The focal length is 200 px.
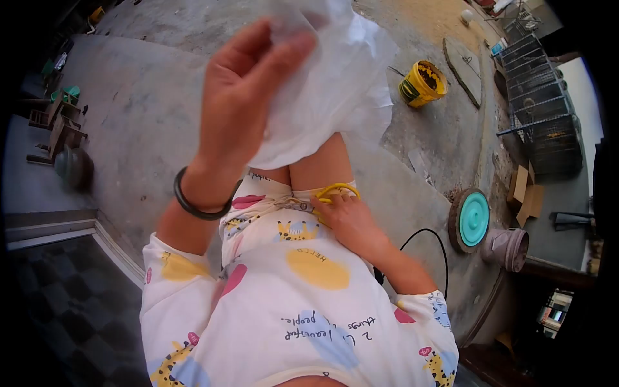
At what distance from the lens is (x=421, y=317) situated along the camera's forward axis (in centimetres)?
24.1

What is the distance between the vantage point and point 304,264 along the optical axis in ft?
1.014

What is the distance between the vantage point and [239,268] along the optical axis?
0.265m

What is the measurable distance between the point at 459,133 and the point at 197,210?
1.719 metres

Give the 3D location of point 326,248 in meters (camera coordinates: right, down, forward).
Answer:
(0.035, 0.107, 0.354)

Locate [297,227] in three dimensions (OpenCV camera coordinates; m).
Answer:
(-0.020, 0.073, 0.391)

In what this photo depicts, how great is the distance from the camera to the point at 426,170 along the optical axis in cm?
109.7

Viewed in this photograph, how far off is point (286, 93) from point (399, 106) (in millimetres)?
1250

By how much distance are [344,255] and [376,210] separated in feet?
2.247

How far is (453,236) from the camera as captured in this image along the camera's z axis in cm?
96.7

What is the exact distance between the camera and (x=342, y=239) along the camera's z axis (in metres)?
0.352

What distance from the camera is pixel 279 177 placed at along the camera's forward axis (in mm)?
468

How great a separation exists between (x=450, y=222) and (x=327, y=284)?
1.116 metres

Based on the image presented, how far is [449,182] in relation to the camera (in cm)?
112.8

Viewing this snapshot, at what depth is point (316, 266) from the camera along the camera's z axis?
0.303 metres

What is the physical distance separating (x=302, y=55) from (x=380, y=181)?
38.18 inches

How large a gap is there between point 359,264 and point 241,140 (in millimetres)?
281

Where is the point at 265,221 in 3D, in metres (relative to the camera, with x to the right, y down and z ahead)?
(-0.088, 0.063, 0.404)
